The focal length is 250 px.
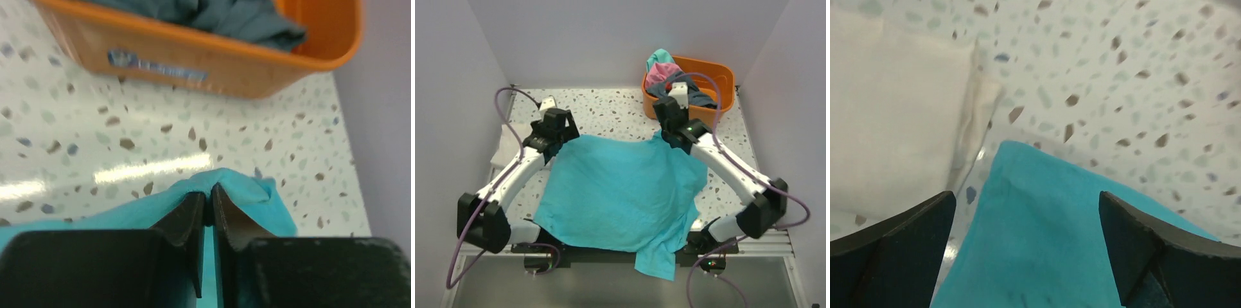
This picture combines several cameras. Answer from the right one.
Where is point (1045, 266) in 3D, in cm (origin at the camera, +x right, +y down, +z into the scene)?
(0.7, 13.1, 29.8)

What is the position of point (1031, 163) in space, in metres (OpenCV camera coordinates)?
(-0.010, 0.009, 0.316)

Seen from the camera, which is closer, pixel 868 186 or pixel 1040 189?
pixel 868 186

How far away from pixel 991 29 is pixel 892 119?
17.6cm

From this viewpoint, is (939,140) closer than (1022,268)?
Yes

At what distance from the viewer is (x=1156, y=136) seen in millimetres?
350

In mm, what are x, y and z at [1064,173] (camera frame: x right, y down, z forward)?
(31, 21, 320)

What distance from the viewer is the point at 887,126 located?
262 mm

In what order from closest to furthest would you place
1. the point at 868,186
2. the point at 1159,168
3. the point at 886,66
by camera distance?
1. the point at 868,186
2. the point at 886,66
3. the point at 1159,168

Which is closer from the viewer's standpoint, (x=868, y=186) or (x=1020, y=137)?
(x=868, y=186)

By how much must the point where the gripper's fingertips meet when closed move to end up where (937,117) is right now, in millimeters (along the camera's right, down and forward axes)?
(-101, -66, 117)

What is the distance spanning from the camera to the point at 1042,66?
13.34 inches

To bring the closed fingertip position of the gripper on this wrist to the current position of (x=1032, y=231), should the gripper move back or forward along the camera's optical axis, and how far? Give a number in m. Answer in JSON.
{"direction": "forward", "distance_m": 0.154}

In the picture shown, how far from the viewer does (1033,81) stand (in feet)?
1.097

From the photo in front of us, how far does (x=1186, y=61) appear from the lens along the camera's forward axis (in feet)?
1.223

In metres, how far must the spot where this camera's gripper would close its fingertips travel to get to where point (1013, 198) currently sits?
0.161

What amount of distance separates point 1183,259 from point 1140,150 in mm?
300

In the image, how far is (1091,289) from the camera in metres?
0.299

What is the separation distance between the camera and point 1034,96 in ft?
1.089

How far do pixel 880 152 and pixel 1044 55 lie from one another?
0.764ft

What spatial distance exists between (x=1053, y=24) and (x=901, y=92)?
22.0 centimetres

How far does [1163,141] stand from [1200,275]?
0.327m

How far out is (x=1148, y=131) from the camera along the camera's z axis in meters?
0.349

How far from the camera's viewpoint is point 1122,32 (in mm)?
363

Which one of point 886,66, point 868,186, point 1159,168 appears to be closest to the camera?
point 868,186

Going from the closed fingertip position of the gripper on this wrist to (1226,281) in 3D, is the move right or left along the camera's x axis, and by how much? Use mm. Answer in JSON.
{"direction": "right", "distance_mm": 47}

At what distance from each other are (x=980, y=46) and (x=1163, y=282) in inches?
13.18
